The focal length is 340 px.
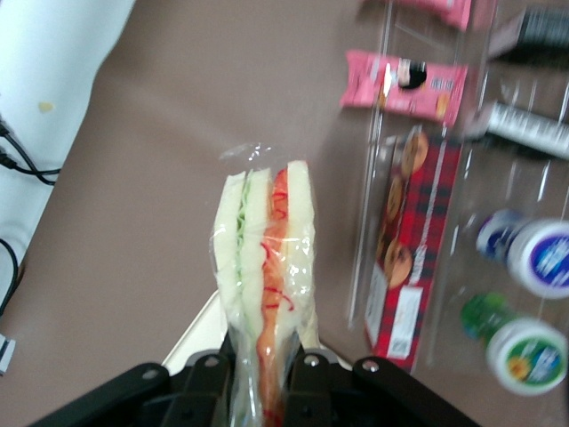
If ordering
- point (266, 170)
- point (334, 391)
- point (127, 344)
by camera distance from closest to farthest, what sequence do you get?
point (334, 391) < point (266, 170) < point (127, 344)

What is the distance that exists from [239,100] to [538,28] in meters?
0.302

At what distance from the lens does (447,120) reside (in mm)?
345

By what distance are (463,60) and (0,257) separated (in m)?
0.678

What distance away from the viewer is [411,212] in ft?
1.034

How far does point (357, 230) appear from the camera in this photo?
43.5cm

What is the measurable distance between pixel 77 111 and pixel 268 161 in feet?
0.872

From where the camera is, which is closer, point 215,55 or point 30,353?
point 215,55

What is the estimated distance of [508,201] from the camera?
0.398 metres

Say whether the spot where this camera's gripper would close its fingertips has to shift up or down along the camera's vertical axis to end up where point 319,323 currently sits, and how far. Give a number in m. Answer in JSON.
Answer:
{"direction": "down", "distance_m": 0.094}

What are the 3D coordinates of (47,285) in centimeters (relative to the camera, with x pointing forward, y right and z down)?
(49.7, -35.3, 10.4)

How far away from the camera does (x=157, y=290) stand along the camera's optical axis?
47.9 cm

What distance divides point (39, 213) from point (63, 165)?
8.3 centimetres

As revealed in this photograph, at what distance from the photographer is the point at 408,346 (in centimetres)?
33.6

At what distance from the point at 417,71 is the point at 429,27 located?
92mm

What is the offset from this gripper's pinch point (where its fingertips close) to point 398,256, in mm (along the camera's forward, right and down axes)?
(168, 114, -13)

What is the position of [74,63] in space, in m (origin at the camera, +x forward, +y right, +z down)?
(0.435, -0.275, -0.193)

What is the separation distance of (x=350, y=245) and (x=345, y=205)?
0.051m

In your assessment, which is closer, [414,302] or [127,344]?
[414,302]

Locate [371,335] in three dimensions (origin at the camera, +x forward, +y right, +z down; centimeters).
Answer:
(37.3, 9.0, 13.3)

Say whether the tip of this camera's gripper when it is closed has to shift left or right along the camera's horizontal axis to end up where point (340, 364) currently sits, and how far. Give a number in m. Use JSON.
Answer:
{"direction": "right", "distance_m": 0.027}

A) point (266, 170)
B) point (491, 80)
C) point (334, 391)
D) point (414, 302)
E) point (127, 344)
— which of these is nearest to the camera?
point (334, 391)

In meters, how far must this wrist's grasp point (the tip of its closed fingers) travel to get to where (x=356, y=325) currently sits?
0.330

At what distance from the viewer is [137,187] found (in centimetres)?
45.9

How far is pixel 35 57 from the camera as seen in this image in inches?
16.88

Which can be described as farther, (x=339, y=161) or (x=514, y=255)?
(x=339, y=161)

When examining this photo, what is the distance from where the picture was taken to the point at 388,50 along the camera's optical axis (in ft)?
1.302
